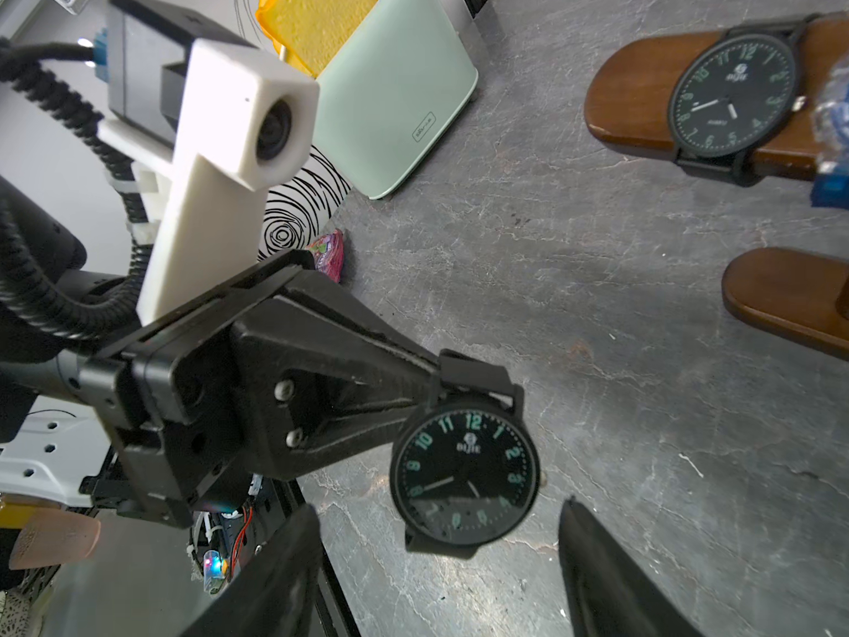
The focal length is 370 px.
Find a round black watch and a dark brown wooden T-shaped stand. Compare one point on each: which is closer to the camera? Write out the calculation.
Round black watch: pixel (464, 472), depth ≈ 9.5 cm
Dark brown wooden T-shaped stand: pixel (848, 306), depth ≈ 19.3 cm
Depths: 9.5 < 19.3
Closer: round black watch
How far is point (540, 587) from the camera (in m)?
0.238
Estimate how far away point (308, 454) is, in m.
0.141
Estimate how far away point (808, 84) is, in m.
0.124
